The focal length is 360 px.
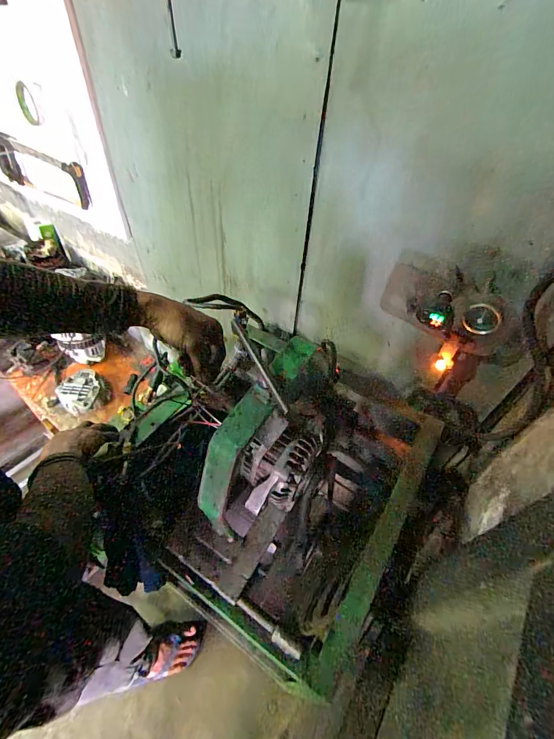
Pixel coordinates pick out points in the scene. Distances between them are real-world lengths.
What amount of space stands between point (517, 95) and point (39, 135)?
111.5cm

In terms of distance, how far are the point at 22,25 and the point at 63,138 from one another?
0.213 m

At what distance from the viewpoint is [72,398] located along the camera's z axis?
104.2 cm

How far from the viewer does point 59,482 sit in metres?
0.562

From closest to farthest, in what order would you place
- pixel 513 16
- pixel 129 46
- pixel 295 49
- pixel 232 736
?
pixel 513 16
pixel 295 49
pixel 129 46
pixel 232 736

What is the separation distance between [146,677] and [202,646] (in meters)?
0.165

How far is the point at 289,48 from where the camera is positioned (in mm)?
553

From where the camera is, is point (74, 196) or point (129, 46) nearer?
point (129, 46)

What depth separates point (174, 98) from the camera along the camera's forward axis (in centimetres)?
77.7

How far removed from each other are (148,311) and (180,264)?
0.695 m

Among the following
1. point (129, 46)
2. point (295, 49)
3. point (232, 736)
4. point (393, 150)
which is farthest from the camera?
point (232, 736)

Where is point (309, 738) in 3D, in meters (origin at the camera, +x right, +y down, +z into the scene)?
(0.087, 0.983, 0.962)

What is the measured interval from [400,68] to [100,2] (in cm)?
62.4

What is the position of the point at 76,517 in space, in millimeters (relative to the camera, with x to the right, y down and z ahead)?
(-309, 227, 558)

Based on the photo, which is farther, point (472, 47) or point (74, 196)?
point (74, 196)

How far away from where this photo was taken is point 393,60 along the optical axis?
1.699 ft

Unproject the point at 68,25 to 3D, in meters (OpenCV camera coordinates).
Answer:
(-0.436, -0.721, 0.752)

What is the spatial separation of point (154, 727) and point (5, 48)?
1743 millimetres

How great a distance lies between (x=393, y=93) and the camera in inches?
21.71

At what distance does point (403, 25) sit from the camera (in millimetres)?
479

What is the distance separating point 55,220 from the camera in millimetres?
1363

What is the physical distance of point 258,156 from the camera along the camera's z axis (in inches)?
28.67

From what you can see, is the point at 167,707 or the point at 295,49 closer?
the point at 295,49
